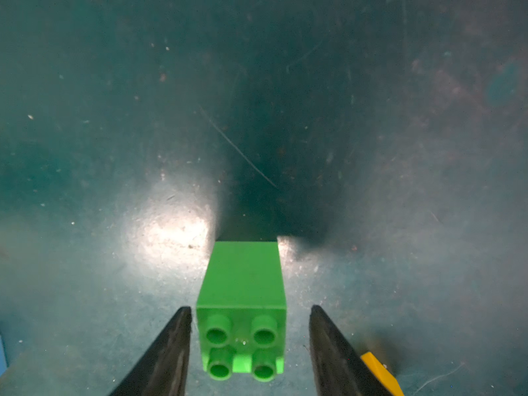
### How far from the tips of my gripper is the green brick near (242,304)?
Something like 0.9 in.

